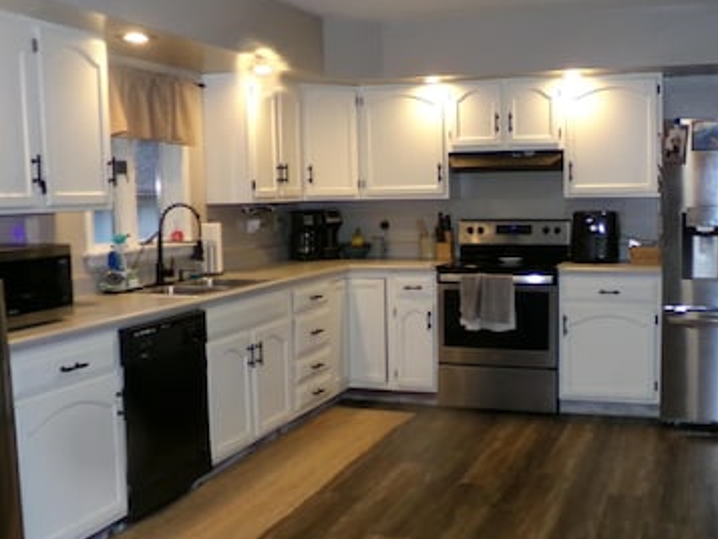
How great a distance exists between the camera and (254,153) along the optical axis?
484 cm

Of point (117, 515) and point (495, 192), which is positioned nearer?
point (117, 515)

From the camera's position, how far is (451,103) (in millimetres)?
5171

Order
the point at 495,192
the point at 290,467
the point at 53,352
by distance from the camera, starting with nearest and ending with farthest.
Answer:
the point at 53,352, the point at 290,467, the point at 495,192

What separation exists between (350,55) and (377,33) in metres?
0.23

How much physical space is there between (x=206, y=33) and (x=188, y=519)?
217 centimetres

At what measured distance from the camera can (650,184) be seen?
475cm

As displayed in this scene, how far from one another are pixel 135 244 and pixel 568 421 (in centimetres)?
264

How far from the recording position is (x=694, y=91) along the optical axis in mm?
5005

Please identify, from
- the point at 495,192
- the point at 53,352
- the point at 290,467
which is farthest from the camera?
the point at 495,192

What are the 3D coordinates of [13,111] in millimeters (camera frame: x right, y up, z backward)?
(-1261, 580, -3183)

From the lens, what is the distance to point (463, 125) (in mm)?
5149

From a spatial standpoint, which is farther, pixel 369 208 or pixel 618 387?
pixel 369 208

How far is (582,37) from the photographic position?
4641mm

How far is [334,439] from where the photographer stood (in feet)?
15.0

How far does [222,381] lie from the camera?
398 cm

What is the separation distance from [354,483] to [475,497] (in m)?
0.59

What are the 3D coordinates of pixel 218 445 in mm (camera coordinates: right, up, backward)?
(-655, -832, -3958)

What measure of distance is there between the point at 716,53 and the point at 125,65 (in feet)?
10.4

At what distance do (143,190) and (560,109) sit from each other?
2459mm

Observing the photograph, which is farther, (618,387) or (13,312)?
(618,387)

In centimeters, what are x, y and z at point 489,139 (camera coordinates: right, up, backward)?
(82, 81, -509)

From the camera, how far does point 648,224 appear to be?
5.11 metres
